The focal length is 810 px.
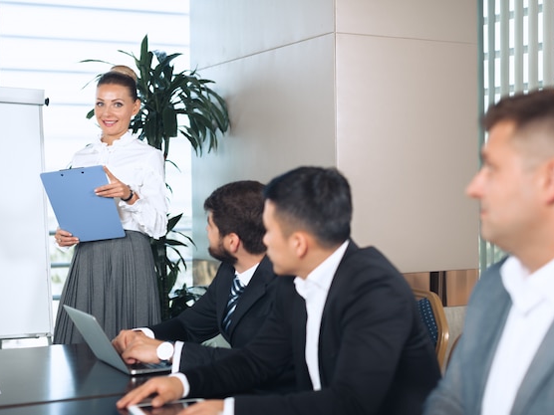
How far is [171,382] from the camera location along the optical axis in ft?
6.49

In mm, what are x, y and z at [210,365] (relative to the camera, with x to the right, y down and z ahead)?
(-174, 417, 2142)

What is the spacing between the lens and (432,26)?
4.28 m

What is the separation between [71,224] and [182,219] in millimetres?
2113

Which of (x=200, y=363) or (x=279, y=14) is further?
(x=279, y=14)

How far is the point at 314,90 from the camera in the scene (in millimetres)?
4198

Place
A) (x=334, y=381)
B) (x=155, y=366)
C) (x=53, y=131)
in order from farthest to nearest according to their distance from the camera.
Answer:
1. (x=53, y=131)
2. (x=155, y=366)
3. (x=334, y=381)

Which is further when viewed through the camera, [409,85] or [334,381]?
[409,85]

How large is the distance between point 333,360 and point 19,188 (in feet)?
8.27

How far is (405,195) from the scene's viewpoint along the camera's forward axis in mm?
4244

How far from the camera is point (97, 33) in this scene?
17.7ft

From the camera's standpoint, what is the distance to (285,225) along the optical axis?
2012 mm

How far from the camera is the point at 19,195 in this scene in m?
4.02

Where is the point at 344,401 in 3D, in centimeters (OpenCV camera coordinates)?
(15, 42, 176)

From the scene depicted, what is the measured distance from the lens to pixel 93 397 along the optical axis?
2038mm

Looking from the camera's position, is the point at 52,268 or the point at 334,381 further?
the point at 52,268

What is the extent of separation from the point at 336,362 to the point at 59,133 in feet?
12.5

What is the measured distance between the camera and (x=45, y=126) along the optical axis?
17.3 ft

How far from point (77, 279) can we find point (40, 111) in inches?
38.5

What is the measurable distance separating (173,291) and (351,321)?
355cm

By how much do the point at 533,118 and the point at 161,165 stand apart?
257 centimetres

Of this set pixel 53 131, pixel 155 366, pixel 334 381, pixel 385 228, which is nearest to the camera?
pixel 334 381

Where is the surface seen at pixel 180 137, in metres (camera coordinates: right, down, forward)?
(-0.67, -0.49, 5.67)
